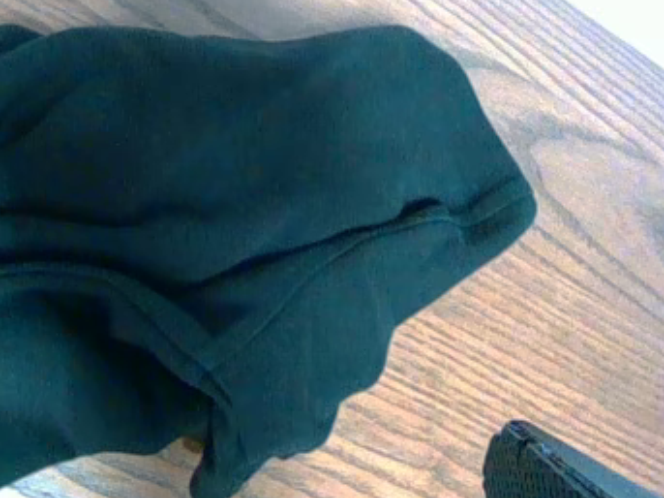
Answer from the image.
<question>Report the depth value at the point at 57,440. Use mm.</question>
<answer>216</answer>
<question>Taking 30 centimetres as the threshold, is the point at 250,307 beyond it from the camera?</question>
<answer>No</answer>
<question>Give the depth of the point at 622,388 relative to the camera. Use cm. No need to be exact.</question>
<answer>37</answer>
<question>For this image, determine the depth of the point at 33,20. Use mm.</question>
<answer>244</answer>
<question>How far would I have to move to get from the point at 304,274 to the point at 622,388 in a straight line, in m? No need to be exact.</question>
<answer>0.22</answer>
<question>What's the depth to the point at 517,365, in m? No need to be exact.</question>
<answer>0.34</answer>
